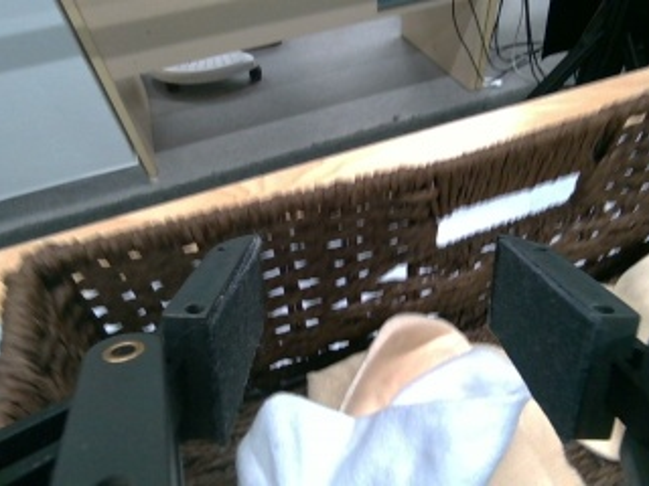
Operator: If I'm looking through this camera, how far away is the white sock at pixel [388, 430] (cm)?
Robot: 15.3 centimetres
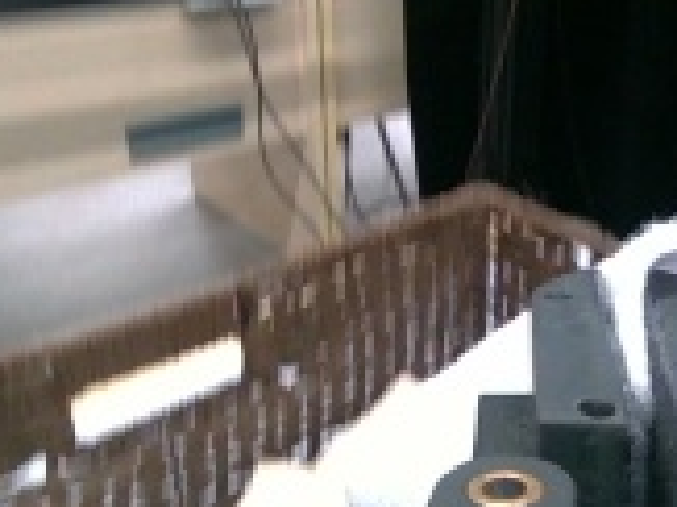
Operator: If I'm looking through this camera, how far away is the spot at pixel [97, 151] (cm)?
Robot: 165.5 centimetres
